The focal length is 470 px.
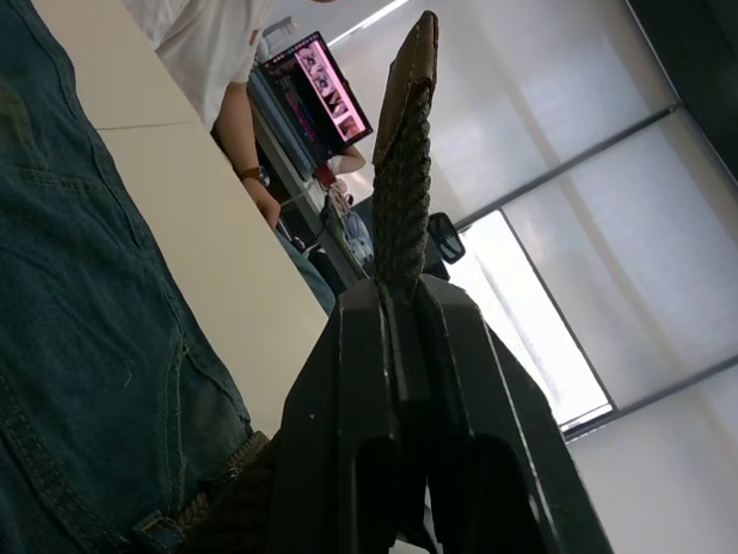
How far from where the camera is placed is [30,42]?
0.329m

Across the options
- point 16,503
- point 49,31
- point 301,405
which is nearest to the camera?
point 301,405

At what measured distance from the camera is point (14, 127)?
270 mm

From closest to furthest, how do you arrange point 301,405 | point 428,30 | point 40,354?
point 301,405, point 428,30, point 40,354

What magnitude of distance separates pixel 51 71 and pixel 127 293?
180 millimetres

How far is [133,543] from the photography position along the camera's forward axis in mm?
199

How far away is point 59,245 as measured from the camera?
25.5 centimetres

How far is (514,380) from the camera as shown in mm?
63

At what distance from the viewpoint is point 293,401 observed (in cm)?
6.4

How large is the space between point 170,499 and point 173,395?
0.202ft

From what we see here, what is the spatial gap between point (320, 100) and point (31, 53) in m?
1.260

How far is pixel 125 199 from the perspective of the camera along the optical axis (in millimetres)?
338

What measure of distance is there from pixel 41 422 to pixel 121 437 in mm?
40

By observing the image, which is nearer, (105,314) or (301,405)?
(301,405)

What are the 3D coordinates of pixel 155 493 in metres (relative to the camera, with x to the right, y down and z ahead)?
(-0.101, 0.102, 0.222)

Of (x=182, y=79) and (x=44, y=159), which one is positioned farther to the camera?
(x=182, y=79)

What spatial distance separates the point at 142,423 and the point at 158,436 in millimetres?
11

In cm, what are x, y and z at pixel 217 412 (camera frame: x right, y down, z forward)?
(-9.4, 8.5, 29.5)

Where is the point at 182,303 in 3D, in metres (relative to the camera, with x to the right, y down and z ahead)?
(-0.130, 0.019, 0.328)

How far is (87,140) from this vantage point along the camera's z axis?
13.18 inches

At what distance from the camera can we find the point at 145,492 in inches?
8.56
